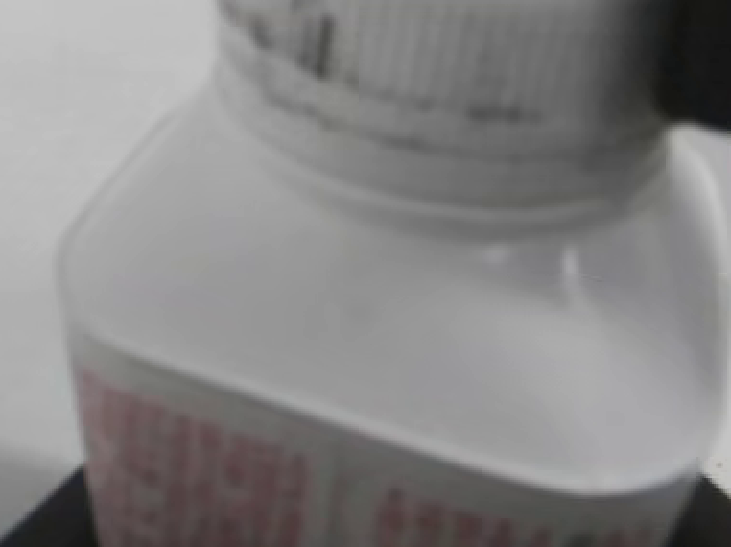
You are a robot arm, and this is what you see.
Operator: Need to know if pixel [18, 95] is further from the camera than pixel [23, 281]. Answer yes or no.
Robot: Yes.
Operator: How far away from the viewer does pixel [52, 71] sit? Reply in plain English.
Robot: Maybe 29.1 cm.
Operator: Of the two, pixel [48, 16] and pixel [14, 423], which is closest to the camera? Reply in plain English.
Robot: Pixel [14, 423] is closer to the camera.
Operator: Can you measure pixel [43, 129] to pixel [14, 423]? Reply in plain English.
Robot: It's about 11.2 cm.
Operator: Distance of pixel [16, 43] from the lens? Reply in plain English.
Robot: 30.2 cm.
